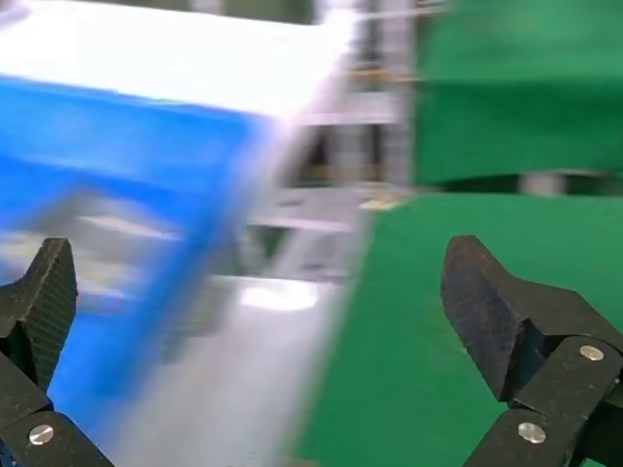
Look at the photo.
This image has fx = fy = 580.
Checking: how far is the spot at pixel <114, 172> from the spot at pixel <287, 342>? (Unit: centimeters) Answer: 48.9 cm
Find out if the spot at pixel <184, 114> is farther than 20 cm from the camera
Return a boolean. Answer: true
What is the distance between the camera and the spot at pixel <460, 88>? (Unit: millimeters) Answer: 1360 mm
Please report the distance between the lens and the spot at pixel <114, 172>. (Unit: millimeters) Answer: 420 mm
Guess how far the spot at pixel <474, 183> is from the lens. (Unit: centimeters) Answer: 146.9 cm
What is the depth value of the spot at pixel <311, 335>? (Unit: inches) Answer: 33.8 in
